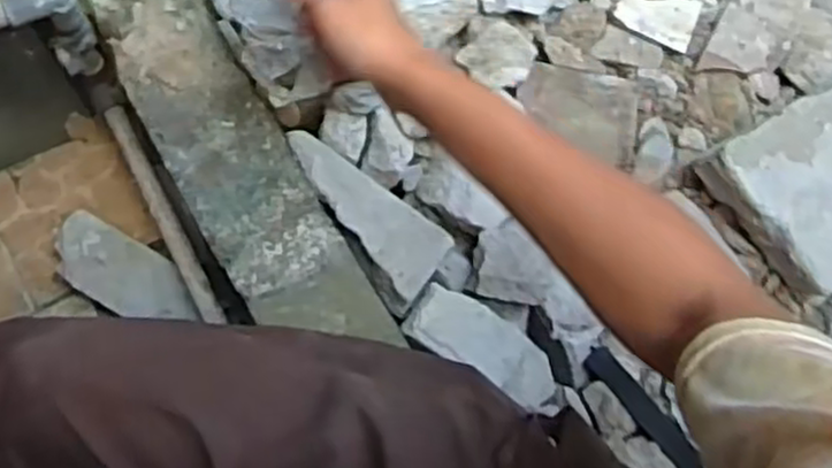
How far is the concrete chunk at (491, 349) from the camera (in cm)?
76.1
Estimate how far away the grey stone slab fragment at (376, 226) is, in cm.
77.3
